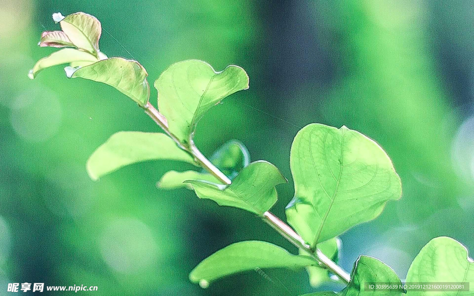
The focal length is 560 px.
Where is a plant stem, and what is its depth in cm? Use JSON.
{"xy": [267, 214], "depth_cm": 16.1}
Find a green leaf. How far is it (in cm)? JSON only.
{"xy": [246, 260], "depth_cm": 16.4}
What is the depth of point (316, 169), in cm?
15.6
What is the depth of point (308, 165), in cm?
15.6
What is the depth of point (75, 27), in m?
0.155
